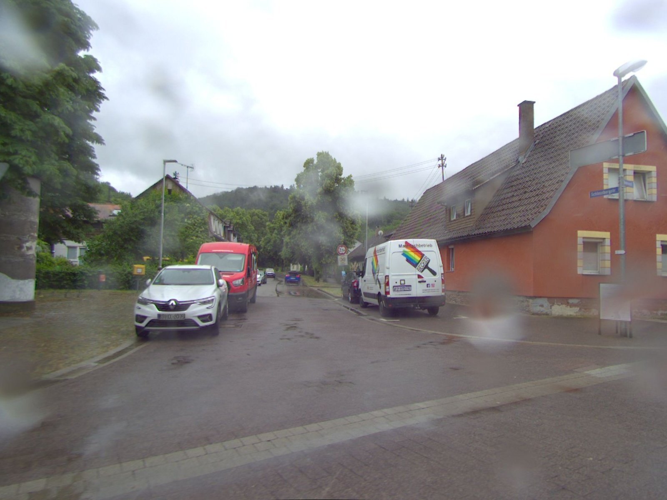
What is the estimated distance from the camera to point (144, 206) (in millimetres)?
23899

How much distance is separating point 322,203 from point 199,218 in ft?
49.2

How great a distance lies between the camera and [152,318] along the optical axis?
830 centimetres

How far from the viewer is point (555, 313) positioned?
42.9ft

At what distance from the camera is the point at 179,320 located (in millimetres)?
8418

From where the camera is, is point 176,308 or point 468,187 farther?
point 468,187

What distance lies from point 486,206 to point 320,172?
112ft

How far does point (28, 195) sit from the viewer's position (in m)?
11.9

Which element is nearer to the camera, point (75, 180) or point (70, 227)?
point (70, 227)

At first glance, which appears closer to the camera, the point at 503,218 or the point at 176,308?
the point at 176,308

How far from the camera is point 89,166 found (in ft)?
46.1

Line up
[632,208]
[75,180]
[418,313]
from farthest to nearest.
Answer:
[75,180]
[632,208]
[418,313]

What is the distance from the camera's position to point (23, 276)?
11.8m

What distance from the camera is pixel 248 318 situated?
11.7m

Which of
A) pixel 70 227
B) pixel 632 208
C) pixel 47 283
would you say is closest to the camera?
pixel 632 208

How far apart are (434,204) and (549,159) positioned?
1070 centimetres

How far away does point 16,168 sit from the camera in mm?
9208

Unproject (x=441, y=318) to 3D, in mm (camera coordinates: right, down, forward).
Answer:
(3209, 1978, 12344)

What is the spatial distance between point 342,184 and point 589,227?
33122 mm

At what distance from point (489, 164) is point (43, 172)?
19.4m

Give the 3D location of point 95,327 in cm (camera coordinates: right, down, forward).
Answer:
(-545, 170, 925)

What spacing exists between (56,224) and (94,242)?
231 inches

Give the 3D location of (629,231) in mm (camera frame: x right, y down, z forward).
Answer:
(10215, -631, 14442)
